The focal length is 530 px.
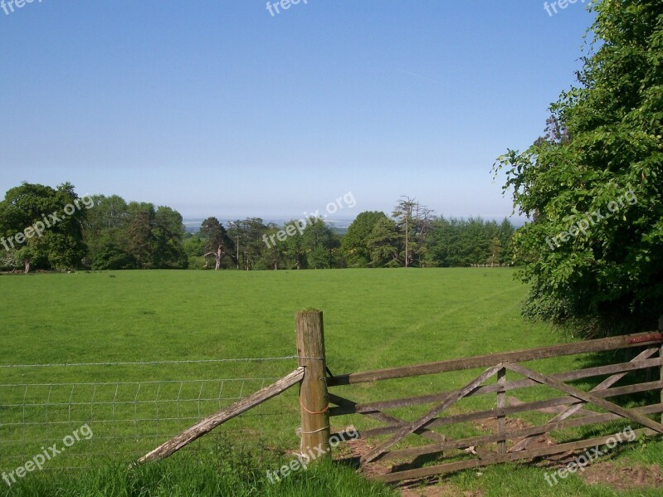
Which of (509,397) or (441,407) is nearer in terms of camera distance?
(441,407)

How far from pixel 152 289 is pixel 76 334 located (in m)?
23.0

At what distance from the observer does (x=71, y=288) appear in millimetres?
46607

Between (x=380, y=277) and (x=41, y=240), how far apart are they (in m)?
45.9

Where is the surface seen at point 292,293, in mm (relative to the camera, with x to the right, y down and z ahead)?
(-3341, 3841, 45435)

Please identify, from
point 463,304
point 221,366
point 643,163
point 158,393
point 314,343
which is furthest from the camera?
point 463,304

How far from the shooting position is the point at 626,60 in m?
10.8

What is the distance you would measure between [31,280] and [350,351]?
46.6 metres

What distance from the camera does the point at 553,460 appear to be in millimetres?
8339

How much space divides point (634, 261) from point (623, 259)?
1.22 metres

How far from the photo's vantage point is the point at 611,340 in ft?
26.7

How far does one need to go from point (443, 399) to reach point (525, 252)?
517 centimetres

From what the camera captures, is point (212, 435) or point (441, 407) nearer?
point (441, 407)

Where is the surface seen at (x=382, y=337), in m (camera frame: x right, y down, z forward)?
(2.49, 4.30, 25.66)

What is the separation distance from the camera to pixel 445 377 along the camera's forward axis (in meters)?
16.8

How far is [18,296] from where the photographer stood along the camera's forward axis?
130 feet

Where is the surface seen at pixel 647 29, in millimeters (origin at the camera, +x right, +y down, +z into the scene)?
(6428, -4454, 10786)

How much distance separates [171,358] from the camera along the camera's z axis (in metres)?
20.7

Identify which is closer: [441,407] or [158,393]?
[441,407]

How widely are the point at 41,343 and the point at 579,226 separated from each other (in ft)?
72.4

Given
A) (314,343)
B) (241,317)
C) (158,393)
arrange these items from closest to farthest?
(314,343) → (158,393) → (241,317)

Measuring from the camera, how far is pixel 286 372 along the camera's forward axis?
18.5 meters

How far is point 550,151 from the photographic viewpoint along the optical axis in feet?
35.2
